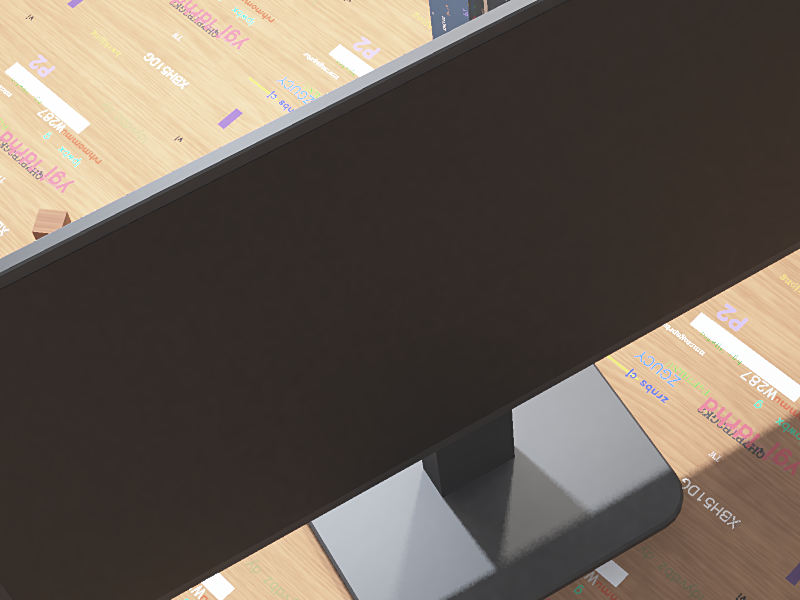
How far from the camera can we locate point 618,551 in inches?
44.80

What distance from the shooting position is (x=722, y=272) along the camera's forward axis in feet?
3.613

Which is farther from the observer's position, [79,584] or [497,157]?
[79,584]

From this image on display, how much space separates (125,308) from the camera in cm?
80.1

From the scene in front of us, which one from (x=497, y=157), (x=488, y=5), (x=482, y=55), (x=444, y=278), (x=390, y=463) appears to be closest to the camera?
(x=482, y=55)

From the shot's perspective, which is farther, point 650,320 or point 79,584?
point 650,320

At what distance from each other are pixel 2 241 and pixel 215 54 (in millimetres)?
220

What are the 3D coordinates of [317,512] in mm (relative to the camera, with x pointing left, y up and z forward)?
(49, -125, 1062)

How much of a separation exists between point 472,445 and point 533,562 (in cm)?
8.5

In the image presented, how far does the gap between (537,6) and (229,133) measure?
1.911 ft

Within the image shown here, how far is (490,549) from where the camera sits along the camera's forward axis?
1.144 meters

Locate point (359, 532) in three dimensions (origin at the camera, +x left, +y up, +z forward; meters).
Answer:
(0.026, -0.150, 1.157)

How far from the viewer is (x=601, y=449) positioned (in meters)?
1.174

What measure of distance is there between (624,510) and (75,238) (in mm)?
516

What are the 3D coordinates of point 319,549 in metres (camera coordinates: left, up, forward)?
(0.052, -0.162, 1.164)

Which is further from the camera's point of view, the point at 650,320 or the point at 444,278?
the point at 650,320

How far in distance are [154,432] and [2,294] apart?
0.168m

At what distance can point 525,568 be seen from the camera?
1135mm

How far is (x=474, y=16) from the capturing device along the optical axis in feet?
4.326

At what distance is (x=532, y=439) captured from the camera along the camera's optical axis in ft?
3.876

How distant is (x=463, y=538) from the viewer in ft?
3.771

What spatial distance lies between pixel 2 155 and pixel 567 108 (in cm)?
61.4

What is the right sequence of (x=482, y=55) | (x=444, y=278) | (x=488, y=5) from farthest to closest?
1. (x=488, y=5)
2. (x=444, y=278)
3. (x=482, y=55)
